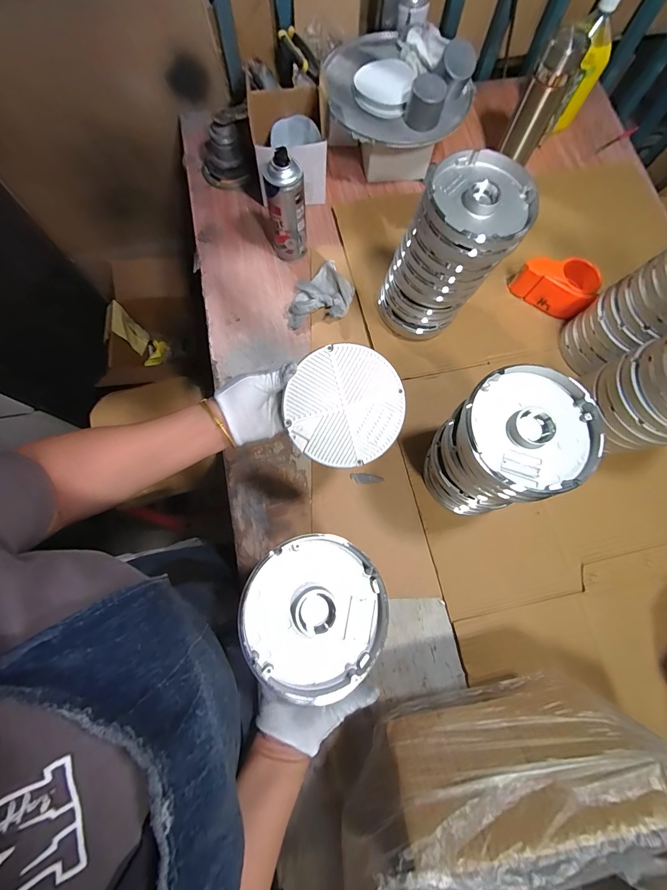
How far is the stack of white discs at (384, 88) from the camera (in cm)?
62.8
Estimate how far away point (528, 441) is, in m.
0.356
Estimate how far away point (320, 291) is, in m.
0.630
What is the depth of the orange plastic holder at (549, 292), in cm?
64.2
